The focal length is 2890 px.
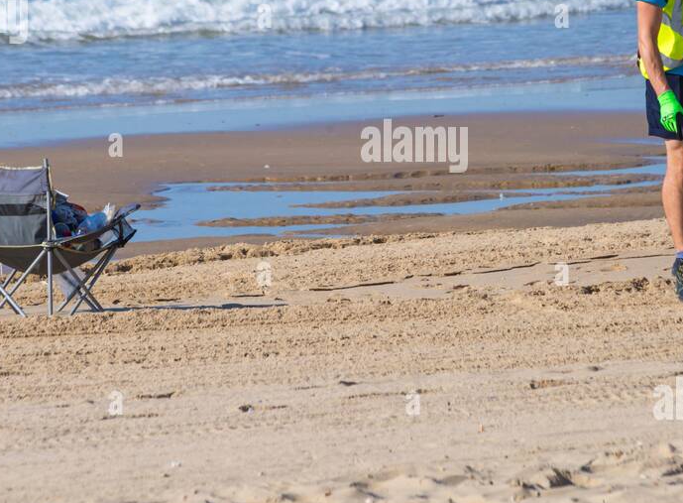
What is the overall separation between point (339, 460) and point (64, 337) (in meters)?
3.46

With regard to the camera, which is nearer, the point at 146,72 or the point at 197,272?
the point at 197,272

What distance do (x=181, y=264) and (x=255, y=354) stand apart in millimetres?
4029

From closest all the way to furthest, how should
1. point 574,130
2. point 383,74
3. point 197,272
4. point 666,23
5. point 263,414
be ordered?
point 263,414, point 666,23, point 197,272, point 574,130, point 383,74

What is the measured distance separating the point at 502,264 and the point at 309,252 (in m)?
1.44

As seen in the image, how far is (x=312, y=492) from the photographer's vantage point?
7.99 meters

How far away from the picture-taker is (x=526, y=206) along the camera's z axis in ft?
56.6

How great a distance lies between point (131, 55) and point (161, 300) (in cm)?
1716

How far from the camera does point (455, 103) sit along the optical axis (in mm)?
23886

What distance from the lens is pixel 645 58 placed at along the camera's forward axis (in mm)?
11577

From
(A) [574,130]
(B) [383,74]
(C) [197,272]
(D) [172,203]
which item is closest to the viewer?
(C) [197,272]

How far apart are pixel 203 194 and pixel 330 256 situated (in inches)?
143

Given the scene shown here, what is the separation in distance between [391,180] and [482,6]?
56.7 ft

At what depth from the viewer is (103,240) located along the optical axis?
44.5 ft

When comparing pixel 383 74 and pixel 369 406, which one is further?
pixel 383 74

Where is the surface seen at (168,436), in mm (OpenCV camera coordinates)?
(-547, 582, 9148)

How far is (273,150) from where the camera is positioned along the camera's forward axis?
2051 cm

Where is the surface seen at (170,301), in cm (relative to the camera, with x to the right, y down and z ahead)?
(-79, 23, 1338)

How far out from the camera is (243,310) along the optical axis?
1253 cm

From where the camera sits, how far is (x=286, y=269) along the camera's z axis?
47.2 ft

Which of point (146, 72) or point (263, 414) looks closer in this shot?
point (263, 414)

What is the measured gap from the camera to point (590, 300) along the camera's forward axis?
12.3m

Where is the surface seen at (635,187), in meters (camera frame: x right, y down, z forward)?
(1.83, -0.40, 17.86)
